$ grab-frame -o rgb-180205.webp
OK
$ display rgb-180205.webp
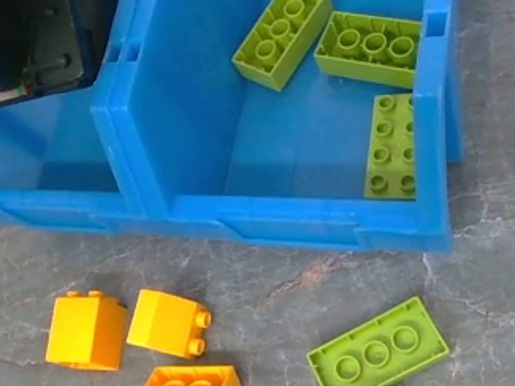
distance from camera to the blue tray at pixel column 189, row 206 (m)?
0.33 m
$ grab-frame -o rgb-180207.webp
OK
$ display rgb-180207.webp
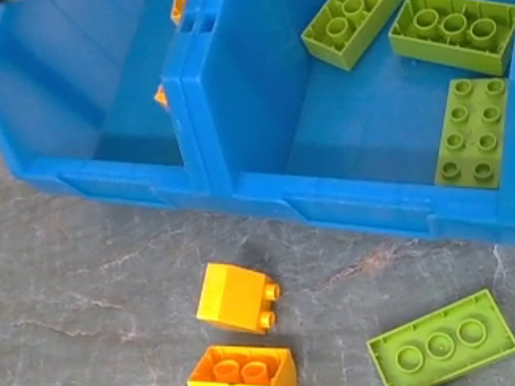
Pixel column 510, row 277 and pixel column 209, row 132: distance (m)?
0.17 m
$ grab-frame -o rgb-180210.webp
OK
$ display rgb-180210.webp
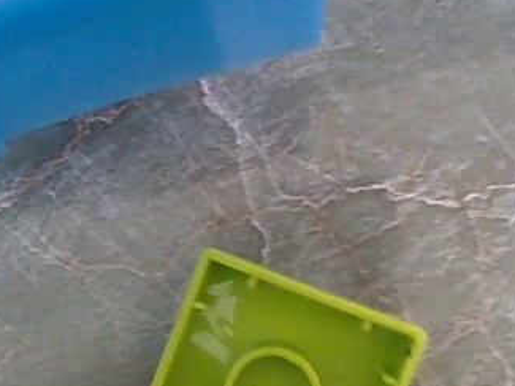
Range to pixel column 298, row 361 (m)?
0.08 m
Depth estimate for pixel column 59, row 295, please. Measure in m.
0.10 m
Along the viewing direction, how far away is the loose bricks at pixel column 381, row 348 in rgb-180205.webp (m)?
0.31 m
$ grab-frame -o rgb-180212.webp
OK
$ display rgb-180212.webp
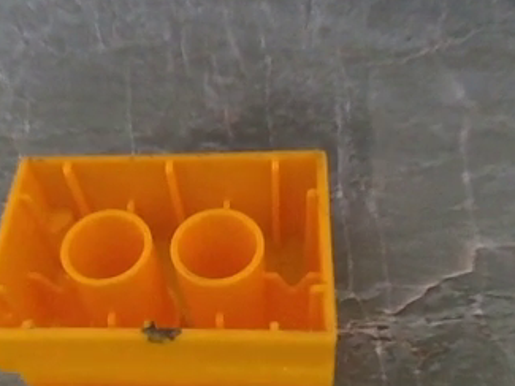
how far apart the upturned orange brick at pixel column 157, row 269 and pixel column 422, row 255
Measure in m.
0.05 m
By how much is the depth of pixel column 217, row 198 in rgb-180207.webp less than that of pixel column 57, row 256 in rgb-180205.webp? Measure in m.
0.08 m
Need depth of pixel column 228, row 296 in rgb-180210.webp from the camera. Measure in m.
0.09 m
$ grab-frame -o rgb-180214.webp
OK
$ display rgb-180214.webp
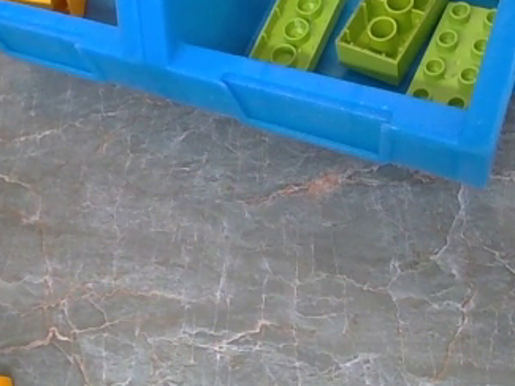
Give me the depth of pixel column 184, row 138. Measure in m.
0.33 m
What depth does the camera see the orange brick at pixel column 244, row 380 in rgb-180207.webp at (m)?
0.32 m
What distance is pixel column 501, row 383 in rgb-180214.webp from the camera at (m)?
0.24 m
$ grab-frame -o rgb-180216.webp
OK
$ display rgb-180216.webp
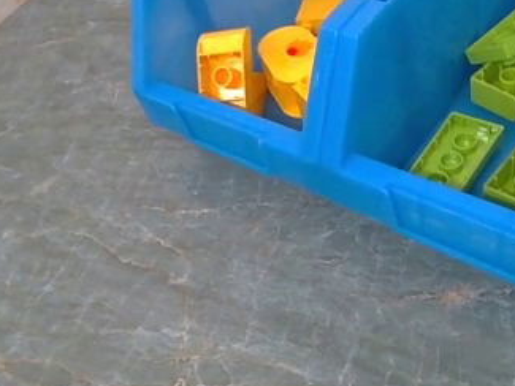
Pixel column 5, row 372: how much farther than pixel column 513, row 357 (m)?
0.07 m
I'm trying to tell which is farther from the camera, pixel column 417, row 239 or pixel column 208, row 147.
pixel column 208, row 147
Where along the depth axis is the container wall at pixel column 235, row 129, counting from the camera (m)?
0.36 m
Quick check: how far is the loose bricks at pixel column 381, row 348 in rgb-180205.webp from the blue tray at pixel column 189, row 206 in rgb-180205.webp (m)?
0.12 m
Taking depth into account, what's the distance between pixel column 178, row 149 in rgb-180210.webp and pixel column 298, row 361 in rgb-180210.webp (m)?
0.04 m
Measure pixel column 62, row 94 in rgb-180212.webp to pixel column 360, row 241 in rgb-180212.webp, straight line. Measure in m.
0.06 m
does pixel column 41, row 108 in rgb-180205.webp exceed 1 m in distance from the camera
no
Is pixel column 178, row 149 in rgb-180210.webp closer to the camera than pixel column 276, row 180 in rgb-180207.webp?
yes
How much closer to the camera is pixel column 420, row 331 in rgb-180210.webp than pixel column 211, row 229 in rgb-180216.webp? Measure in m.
0.30 m
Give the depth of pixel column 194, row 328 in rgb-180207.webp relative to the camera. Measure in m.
0.36 m
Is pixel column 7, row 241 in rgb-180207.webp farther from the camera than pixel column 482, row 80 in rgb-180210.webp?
yes
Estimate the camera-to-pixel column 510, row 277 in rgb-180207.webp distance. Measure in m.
0.31 m
